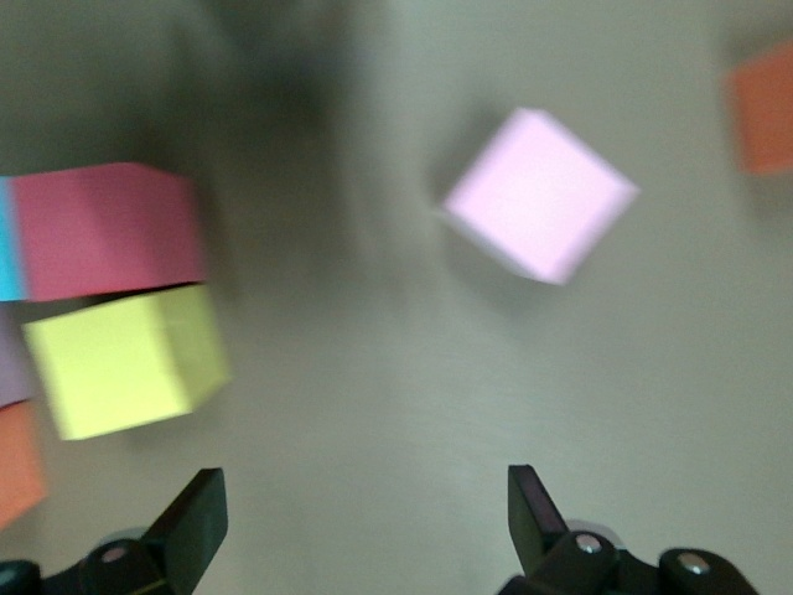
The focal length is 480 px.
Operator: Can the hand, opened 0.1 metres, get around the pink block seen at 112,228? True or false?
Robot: True
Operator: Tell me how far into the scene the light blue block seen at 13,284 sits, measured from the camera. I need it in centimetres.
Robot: ~22.7 centimetres
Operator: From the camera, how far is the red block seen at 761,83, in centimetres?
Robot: ~25.4 centimetres
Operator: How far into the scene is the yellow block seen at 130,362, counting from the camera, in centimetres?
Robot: ~22.8 centimetres
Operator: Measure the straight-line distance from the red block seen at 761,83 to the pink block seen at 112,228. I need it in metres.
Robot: ~0.341 metres
